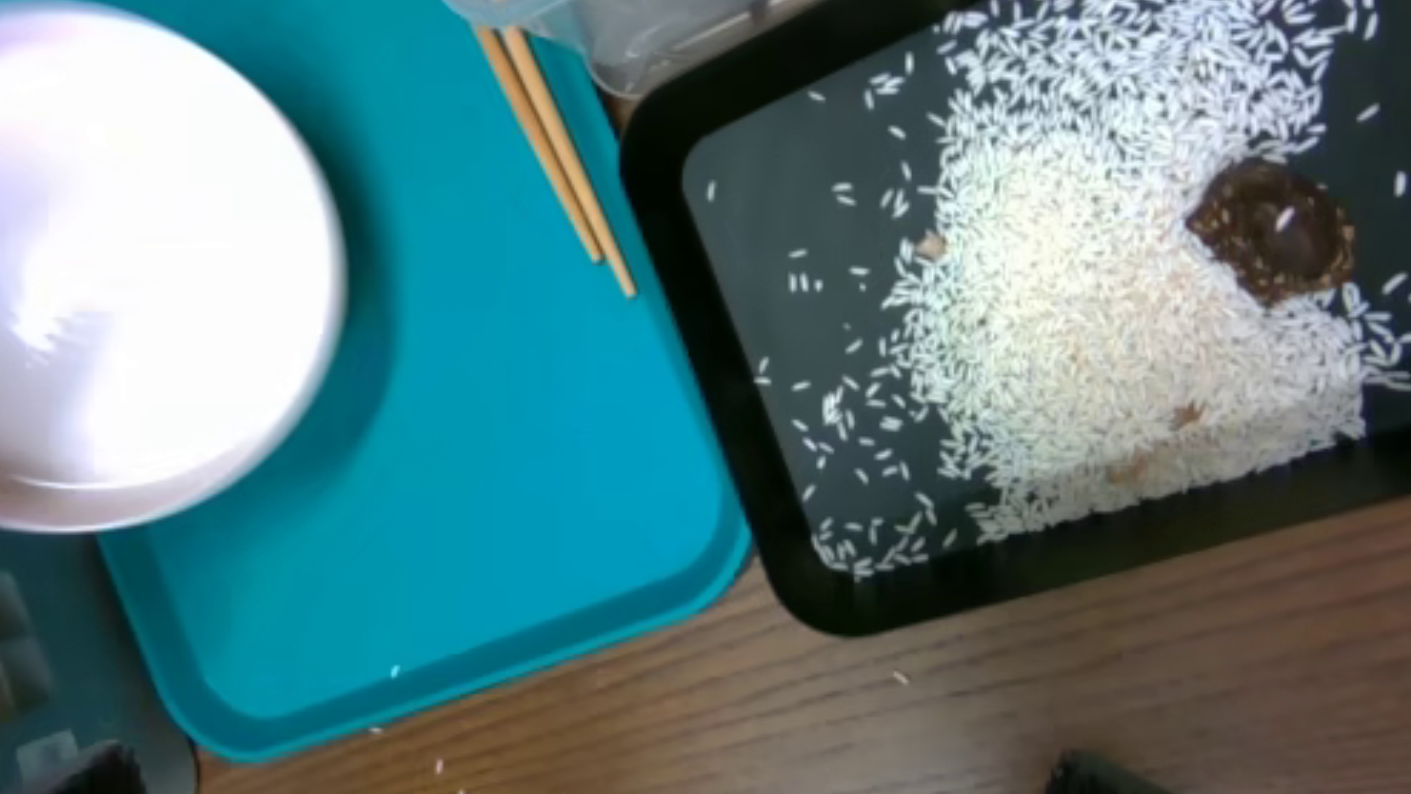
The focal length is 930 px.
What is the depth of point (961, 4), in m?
0.291
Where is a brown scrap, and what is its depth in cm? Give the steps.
Location: (1275, 224)
Edges: (1219, 174), (1332, 287)
Size in the image = sqrt((1332 - 1219)**2 + (287 - 174)**2) = 160 px
Real size ~ 4.4 cm
Distance from the camera = focal length * real size / size in the image = 930 * 4.4 / 160 = 25.6 cm
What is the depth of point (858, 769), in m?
0.337
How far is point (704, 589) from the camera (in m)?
0.335
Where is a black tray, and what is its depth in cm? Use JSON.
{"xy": [829, 589], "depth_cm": 32.7}
